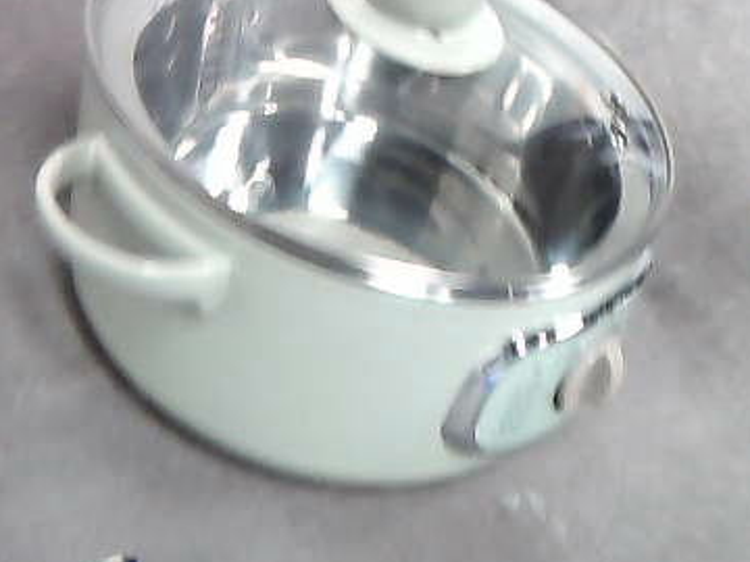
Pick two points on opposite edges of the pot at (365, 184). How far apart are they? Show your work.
Real span ≈ 21.9 cm
Edges: (80, 124), (649, 265)
Apparent span = sqrt((649 - 80)^2 + (265 - 124)^2) = 586 px
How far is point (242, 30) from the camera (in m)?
0.417
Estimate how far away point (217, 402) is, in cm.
36.7
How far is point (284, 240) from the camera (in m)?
0.306
